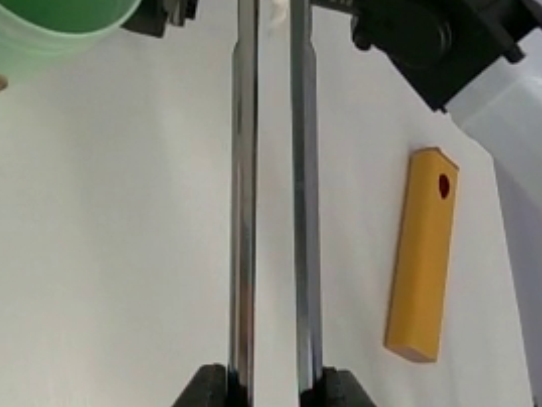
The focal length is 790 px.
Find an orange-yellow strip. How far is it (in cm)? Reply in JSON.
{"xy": [420, 252], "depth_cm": 72.3}
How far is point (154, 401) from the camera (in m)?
0.515
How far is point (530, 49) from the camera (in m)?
0.422
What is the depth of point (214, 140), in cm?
58.1
